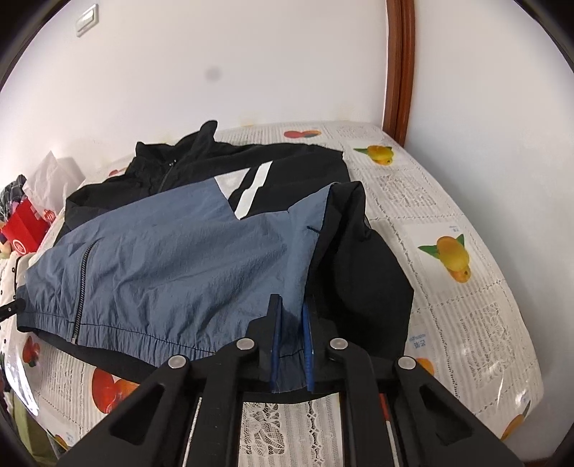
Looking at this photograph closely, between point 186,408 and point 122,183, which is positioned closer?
point 186,408

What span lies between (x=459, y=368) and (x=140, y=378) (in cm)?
27.4

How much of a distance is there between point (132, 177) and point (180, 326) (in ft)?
1.201

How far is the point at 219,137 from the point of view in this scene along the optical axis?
1.532 feet

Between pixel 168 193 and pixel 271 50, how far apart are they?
0.369 meters

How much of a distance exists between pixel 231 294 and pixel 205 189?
7.71 inches

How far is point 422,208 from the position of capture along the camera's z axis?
10.43 inches

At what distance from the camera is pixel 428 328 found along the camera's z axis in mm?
161

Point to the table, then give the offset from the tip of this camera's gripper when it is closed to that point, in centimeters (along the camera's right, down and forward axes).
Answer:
(448, 305), offset (15.5, 2.8, 4.2)

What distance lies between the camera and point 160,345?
141 mm

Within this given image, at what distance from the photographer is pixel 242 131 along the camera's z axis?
1.557 ft

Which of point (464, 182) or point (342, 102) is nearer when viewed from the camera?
point (464, 182)

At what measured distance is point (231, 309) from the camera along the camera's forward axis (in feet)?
0.512

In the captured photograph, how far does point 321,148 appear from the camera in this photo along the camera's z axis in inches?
13.79

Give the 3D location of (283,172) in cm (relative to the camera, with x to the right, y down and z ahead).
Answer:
(-1.1, -9.8, 30.8)

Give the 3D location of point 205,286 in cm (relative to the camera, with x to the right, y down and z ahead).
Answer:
(-6.6, 3.5, 16.1)

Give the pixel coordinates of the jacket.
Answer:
(172, 259)

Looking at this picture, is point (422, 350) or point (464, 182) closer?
point (422, 350)

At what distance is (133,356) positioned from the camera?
0.137 meters
